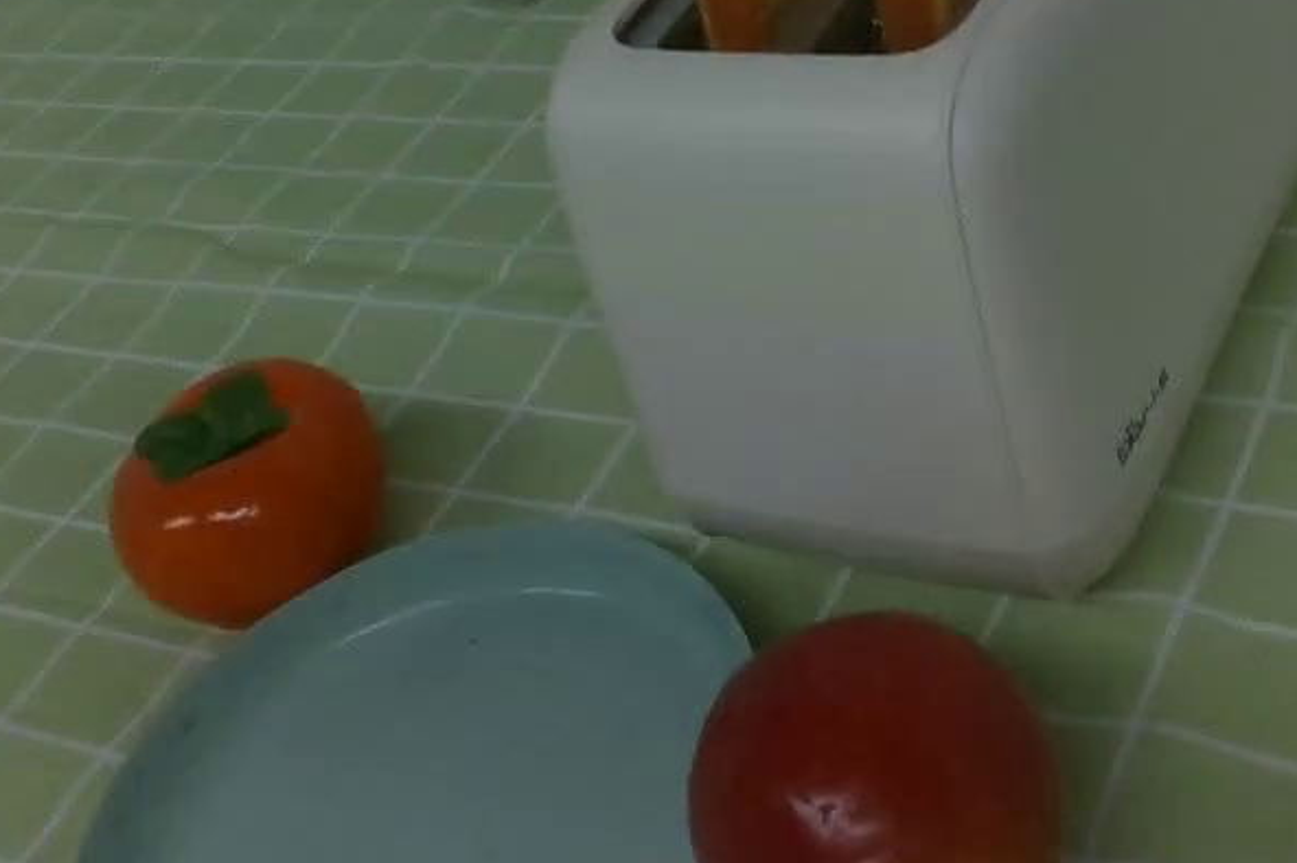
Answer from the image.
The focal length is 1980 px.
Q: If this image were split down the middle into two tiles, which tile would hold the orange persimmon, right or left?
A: left
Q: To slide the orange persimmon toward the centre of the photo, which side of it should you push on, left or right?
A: left
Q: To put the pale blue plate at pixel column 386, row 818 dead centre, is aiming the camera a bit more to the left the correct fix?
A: yes
